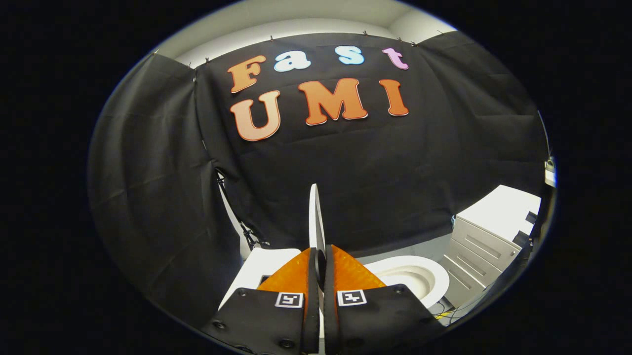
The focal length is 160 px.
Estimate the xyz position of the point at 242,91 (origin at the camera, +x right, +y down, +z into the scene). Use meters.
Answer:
(-0.563, -0.760, 0.884)

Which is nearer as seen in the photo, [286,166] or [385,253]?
[286,166]

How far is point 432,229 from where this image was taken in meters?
1.28

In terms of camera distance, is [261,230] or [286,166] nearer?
[286,166]

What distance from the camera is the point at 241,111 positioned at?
3.056 feet

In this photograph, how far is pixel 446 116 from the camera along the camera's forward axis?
0.97 meters

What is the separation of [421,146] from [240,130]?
135.5 centimetres

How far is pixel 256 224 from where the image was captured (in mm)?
1318

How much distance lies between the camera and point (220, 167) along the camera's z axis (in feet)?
3.42

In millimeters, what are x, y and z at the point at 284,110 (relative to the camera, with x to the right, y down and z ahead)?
(-235, -553, 947)

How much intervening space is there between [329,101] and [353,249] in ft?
4.59

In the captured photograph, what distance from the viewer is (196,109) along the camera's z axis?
821 millimetres

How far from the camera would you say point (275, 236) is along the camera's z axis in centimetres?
134.9

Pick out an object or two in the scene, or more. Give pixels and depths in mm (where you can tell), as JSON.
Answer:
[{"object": "black stand leg", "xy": [242, 227], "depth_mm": 1259}, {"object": "white toilet lid", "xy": [314, 217]}, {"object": "white drawer cabinet", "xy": [486, 236]}]

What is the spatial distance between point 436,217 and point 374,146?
1.02 m

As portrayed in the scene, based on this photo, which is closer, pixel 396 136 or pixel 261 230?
pixel 396 136

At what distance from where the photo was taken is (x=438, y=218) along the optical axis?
4.067 feet

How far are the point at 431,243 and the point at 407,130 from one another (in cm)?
130.7
